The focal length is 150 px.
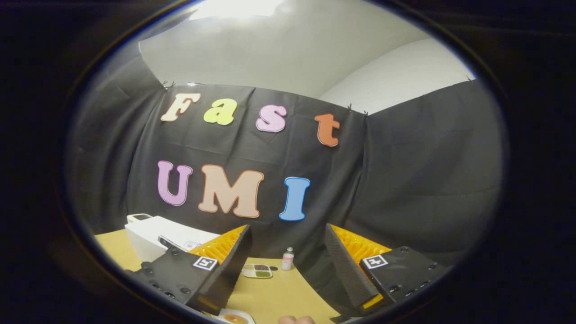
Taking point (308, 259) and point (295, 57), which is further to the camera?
point (295, 57)

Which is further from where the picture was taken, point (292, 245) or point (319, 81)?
point (319, 81)

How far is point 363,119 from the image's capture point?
3.443ft

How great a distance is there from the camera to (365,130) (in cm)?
101.3

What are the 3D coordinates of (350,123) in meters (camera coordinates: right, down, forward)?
(0.483, -0.364, 1.008)

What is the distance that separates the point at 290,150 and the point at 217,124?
1.685 ft

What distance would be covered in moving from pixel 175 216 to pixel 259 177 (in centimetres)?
62.7

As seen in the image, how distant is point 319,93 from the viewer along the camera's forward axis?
2503 mm

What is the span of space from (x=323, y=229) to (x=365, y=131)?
0.888 metres

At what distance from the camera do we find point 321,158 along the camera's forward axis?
91.6 cm

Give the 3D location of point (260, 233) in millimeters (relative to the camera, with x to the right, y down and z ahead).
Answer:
(-167, 456, 748)

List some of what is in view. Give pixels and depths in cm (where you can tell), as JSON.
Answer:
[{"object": "plate", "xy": [234, 317]}, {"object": "microwave", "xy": [153, 236]}, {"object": "bottle", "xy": [287, 259], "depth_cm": 61.0}]

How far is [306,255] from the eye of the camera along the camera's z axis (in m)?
0.777

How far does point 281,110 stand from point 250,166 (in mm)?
490

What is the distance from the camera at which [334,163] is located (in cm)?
92.9

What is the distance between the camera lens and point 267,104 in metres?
0.944

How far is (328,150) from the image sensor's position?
3.075 ft
